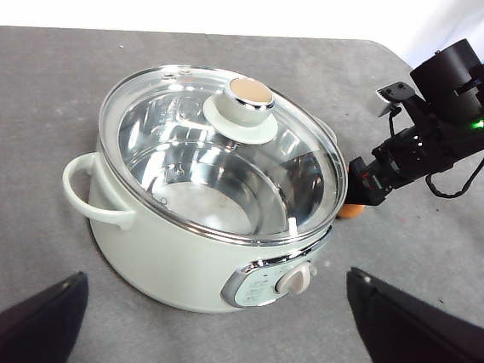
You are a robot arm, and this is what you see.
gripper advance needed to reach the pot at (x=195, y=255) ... 15.4 cm
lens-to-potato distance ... 53.3 cm
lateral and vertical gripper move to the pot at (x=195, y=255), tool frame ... Left by 1.8 cm, down by 7.1 cm
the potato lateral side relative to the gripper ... Right
